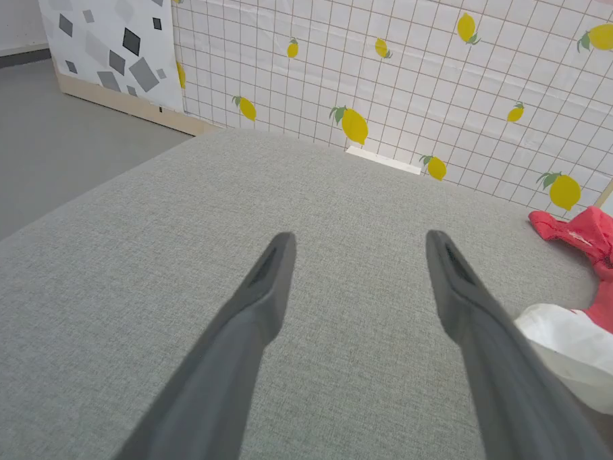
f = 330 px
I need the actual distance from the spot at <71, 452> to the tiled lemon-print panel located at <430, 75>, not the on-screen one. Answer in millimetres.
870
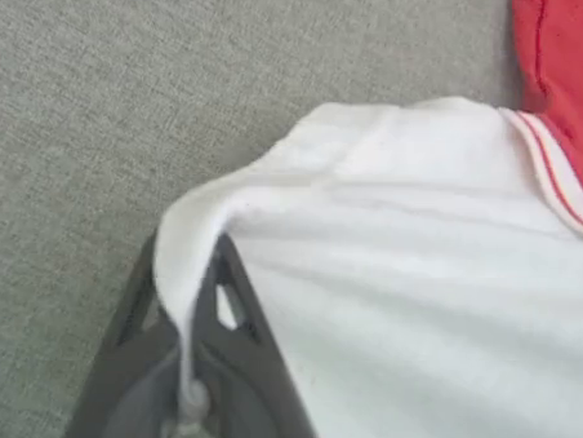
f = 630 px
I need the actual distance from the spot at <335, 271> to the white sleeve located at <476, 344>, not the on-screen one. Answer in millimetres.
40
